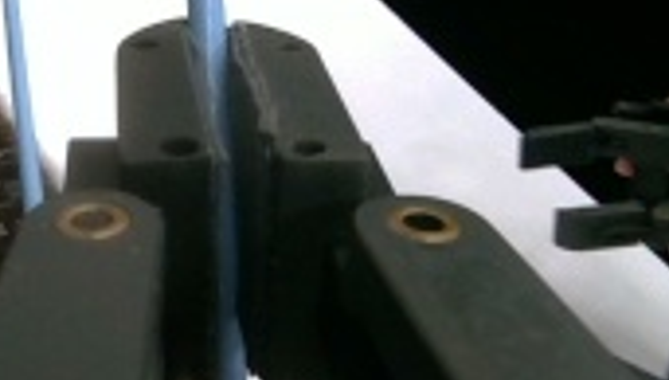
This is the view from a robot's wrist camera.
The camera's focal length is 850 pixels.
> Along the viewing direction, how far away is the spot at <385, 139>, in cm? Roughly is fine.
The camera is 60 centimeters from the spot at <385, 139>.
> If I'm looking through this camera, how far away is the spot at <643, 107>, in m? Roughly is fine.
Depth: 0.55 meters.
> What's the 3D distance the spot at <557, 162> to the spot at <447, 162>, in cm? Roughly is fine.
About 10 centimeters.
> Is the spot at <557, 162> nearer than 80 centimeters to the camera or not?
Yep
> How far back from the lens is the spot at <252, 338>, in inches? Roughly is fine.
Estimated at 4 inches.
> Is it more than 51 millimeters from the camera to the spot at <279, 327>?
Yep
